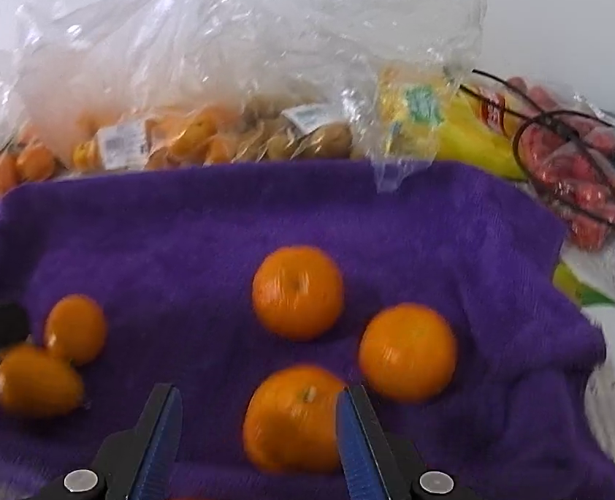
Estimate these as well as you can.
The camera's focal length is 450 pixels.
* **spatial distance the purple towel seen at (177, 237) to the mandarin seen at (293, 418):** 18 centimeters
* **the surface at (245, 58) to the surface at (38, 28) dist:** 15 centimeters
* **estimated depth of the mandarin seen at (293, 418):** 14 centimeters
